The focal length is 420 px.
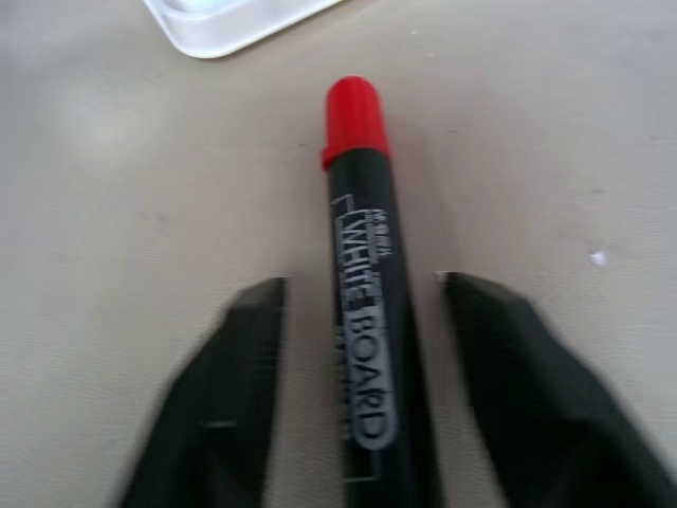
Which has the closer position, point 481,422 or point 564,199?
point 481,422

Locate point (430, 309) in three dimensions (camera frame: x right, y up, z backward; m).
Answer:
(0.025, -0.015, -0.105)

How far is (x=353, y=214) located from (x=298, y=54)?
89mm

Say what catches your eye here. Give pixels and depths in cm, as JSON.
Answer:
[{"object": "red marker", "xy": [366, 286], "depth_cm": 8.8}]

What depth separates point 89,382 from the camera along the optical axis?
10.7 centimetres

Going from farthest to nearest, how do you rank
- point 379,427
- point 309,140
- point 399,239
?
point 309,140, point 399,239, point 379,427

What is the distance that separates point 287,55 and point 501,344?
0.13 metres

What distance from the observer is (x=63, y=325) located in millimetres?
116

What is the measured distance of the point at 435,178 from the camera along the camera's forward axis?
0.396 ft

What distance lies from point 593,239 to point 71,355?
142 mm

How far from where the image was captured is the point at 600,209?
112 mm

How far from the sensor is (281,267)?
0.12 metres

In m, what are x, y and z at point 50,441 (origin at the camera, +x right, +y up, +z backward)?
(-0.069, -0.047, -0.100)

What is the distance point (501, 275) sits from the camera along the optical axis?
10.6 cm

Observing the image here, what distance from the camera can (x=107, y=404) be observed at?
0.10 m

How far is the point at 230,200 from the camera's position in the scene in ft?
0.42

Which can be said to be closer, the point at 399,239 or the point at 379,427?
the point at 379,427

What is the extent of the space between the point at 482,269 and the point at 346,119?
53 millimetres
